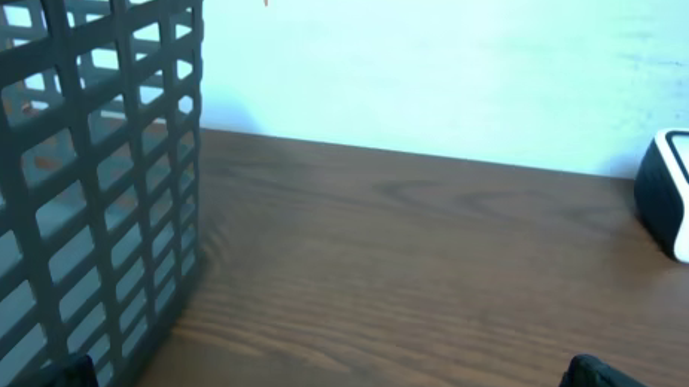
From the lens, point (226, 42) is about 0.58 metres away.
Depth comparison of point (402, 301) and point (473, 247): the farther is point (473, 247).
Looking through the camera, point (427, 332) is about 0.36 metres away.
In the real scene, point (473, 247) and point (402, 301) are separated by 0.11 metres, point to point.
The z-distance from the camera to point (220, 243) is 0.44 metres.
